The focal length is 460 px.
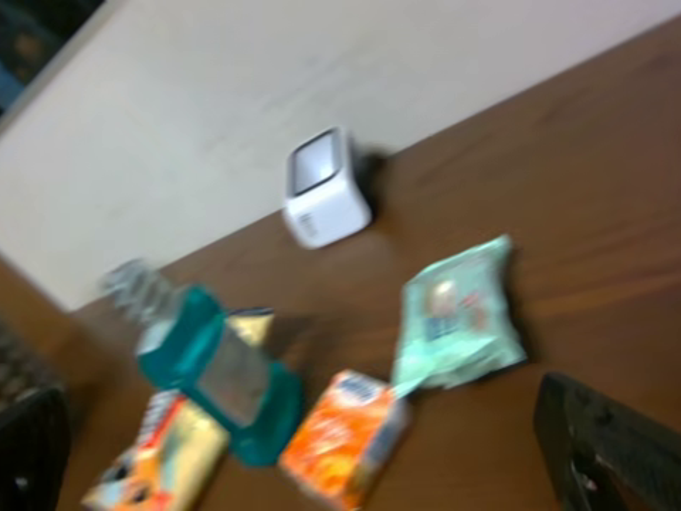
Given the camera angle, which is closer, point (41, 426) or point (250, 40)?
point (41, 426)

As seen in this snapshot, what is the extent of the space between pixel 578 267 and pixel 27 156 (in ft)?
2.71

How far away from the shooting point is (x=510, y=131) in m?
0.49

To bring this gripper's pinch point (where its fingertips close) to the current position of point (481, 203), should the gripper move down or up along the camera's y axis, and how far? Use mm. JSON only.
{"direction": "up", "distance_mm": 81}

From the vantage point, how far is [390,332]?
367 mm

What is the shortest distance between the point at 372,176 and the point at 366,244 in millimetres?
146

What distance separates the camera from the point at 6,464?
0.07 metres

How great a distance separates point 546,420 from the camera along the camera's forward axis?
3.74 inches

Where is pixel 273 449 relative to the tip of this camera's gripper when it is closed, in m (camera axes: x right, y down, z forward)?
(-0.039, 0.105, 0.232)

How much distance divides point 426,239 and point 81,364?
600mm

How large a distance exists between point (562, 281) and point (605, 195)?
8.4 cm

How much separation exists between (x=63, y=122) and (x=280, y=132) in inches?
14.13

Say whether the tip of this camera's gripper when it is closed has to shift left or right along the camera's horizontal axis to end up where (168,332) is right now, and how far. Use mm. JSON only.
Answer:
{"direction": "left", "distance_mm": 98}

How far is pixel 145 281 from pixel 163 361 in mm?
51

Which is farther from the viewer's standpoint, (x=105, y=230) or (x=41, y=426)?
(x=105, y=230)

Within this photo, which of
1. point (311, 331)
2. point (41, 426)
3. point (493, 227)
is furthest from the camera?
point (311, 331)

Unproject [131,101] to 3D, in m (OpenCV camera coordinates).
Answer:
(-0.301, -0.222, 0.631)

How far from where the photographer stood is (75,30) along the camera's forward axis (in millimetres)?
615

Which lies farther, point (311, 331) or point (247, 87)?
point (247, 87)

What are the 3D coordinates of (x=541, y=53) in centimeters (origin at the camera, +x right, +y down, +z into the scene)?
(21.0, -21.4, 50.7)

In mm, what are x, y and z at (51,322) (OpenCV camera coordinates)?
(-648, 152, 967)

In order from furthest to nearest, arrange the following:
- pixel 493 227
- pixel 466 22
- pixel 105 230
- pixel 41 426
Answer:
pixel 105 230 → pixel 466 22 → pixel 493 227 → pixel 41 426

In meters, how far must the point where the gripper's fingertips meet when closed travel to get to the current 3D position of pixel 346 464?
0.19

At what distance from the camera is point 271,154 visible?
2.112 feet

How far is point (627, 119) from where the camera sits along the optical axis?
1.306 feet

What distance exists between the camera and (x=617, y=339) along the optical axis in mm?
265

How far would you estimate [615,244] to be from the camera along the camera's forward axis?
314 millimetres
